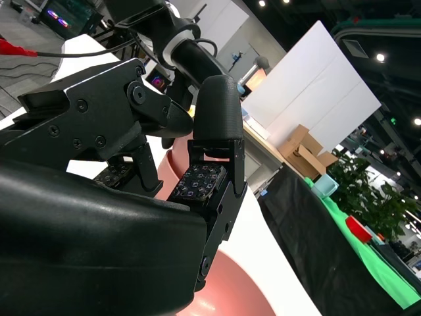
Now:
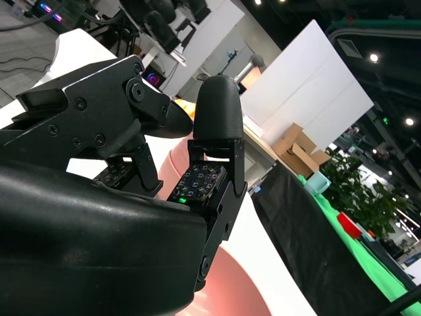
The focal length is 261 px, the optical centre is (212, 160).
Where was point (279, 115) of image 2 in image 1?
[285, 117]
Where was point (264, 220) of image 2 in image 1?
[271, 224]
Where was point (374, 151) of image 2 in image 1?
[382, 151]
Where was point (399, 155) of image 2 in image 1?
[407, 155]
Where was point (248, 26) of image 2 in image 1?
[253, 27]
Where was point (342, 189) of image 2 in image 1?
[349, 191]
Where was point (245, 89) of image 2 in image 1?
[250, 91]
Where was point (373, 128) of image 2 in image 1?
[380, 128]
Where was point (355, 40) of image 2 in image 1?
[361, 40]
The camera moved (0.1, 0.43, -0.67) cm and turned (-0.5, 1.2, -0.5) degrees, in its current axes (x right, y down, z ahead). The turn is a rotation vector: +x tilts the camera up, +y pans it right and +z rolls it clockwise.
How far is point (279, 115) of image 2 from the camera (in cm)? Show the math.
Match in image 1: (285, 117)
Lens distortion: small
Corrected for the turn = (285, 117) rotated by (0.5, -1.2, 0.5) degrees = (280, 116)
Shift in x = 280 - 279 = 1 px, too small to triangulate
Depth by eye: about 216.9 cm
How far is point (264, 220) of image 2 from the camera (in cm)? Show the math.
Match in image 1: (271, 224)
Lens distortion: small
Corrected for the turn = (271, 224) rotated by (0.5, -1.2, 0.5) degrees = (265, 222)
Shift in y = 222 - 220 = 2 px, too small to triangulate
Depth by eye: about 105.6 cm
